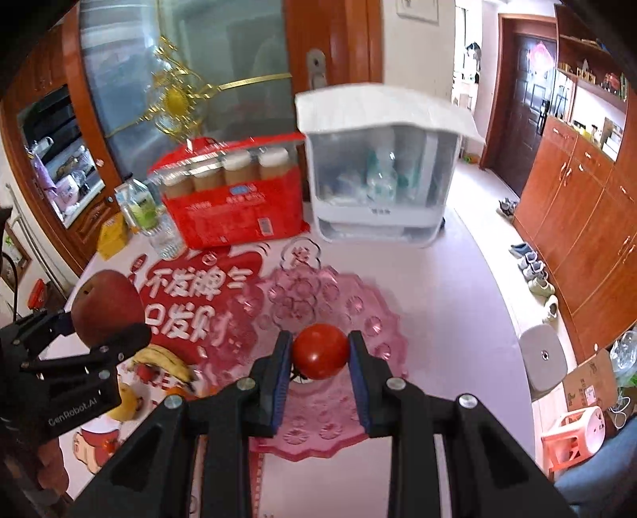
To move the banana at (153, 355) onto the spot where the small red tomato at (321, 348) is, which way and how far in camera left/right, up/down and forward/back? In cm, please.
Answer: 28.0 centimetres right; 10.4 centimetres up; 22.3 centimetres back
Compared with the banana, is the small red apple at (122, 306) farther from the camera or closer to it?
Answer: closer
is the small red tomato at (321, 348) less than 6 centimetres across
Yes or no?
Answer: yes
